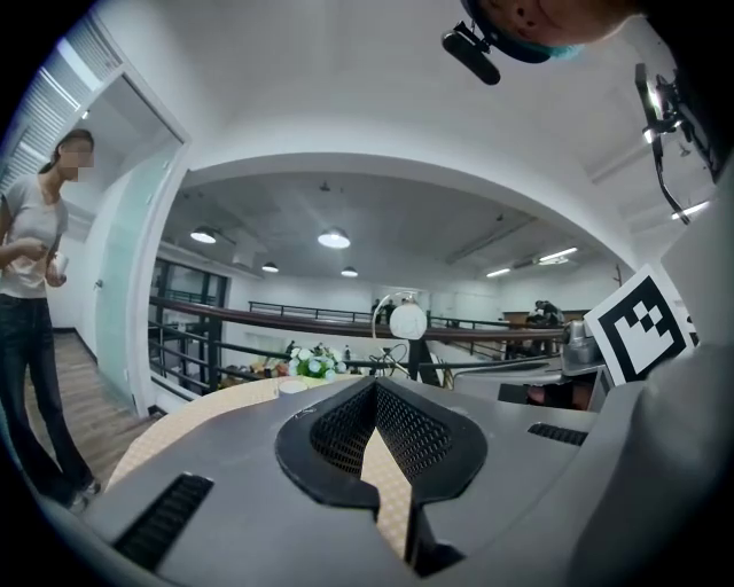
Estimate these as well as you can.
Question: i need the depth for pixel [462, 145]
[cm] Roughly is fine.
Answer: Roughly 110 centimeters from the viewpoint.

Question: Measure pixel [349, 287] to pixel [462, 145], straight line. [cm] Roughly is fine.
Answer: Around 518 centimeters, point to point.

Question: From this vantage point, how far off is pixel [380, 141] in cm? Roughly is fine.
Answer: Somewhere near 105 centimeters.

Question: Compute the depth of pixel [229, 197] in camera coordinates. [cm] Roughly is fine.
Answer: About 267 centimeters from the camera.

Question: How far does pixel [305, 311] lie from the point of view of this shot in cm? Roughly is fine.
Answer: About 576 centimeters.

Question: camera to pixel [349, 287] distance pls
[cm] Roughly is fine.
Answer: Roughly 594 centimeters from the viewpoint.

